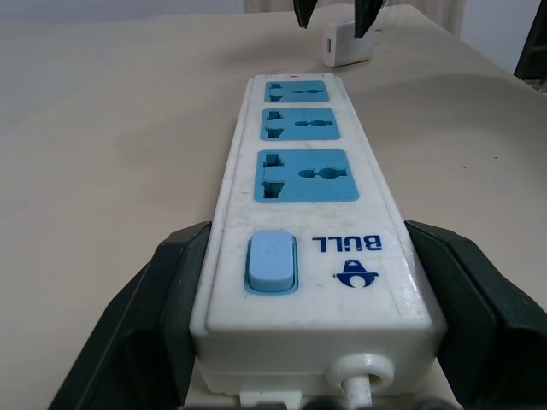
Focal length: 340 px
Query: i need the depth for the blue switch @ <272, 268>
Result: 78 mm
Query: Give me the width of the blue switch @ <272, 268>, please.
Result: 11 mm
